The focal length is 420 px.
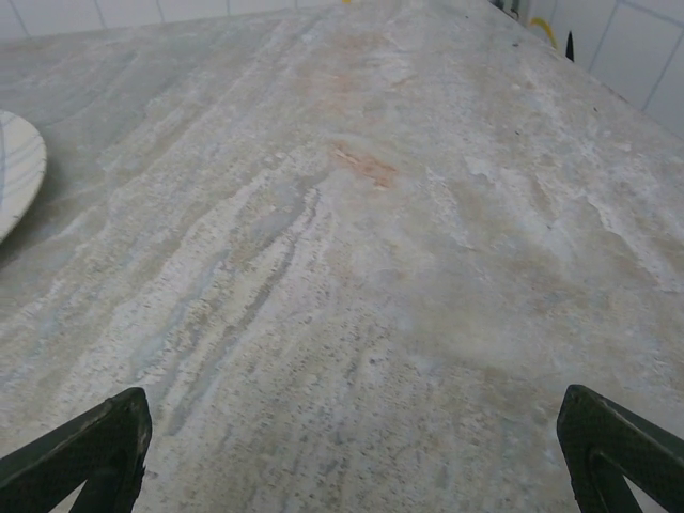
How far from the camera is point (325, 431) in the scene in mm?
132

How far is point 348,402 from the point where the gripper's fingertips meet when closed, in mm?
45

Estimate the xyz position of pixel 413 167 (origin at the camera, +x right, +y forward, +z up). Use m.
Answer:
(0.036, 0.227, 0.049)

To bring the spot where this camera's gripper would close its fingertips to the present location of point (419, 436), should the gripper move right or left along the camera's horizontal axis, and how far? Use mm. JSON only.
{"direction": "right", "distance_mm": 21}

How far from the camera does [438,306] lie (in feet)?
0.535

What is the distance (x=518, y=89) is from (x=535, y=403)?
9.03 inches

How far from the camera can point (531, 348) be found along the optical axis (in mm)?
148

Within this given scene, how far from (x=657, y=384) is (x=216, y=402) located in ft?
0.483

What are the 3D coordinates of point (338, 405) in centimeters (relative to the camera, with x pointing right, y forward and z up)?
(-0.3, 13.7, -4.9)

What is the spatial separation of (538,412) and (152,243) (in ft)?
0.572

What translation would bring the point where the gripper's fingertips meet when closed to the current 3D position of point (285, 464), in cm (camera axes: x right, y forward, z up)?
(-2.0, 3.1, -2.8)

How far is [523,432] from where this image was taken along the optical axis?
129mm

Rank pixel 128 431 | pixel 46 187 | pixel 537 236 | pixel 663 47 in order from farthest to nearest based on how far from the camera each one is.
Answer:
pixel 663 47
pixel 46 187
pixel 537 236
pixel 128 431

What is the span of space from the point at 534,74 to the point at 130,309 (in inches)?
11.88

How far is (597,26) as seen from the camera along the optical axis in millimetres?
362

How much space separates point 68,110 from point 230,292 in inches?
8.97

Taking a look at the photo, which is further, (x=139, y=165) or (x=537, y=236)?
(x=139, y=165)

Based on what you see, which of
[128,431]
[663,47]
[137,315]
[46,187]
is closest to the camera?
[128,431]

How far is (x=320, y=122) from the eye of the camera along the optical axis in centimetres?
26.5

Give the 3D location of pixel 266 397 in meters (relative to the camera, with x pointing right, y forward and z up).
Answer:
(-0.027, 0.140, -0.047)

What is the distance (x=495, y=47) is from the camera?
33.8 cm

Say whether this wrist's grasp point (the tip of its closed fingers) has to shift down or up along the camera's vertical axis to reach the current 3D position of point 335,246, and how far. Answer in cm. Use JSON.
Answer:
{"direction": "up", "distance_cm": 4.0}

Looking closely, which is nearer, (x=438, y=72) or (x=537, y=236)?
(x=537, y=236)

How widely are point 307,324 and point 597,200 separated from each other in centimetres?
15.3

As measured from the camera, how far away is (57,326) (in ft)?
0.540

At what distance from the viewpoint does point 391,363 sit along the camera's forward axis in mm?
147

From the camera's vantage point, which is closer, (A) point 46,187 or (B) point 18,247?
(B) point 18,247
